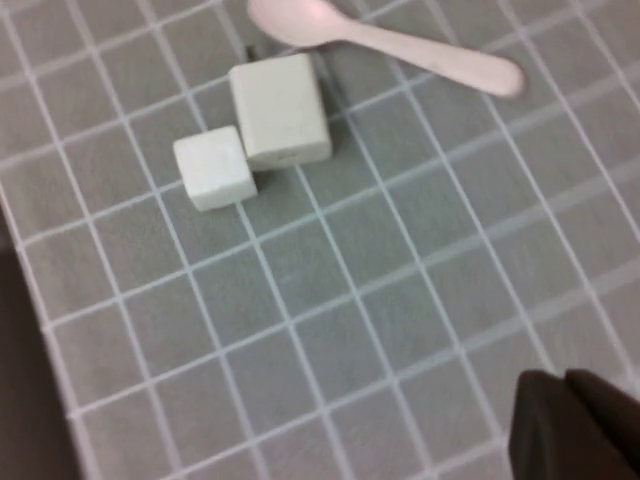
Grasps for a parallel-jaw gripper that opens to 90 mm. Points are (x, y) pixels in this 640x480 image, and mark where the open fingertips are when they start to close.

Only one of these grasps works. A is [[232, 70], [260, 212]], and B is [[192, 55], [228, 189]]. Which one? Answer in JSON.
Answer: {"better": "A", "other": "finger_hits_object"}

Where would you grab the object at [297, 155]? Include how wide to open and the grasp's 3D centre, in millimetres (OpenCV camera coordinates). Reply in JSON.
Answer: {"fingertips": [[216, 90], [347, 161]], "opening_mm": 87, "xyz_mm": [-21, -74, 350]}

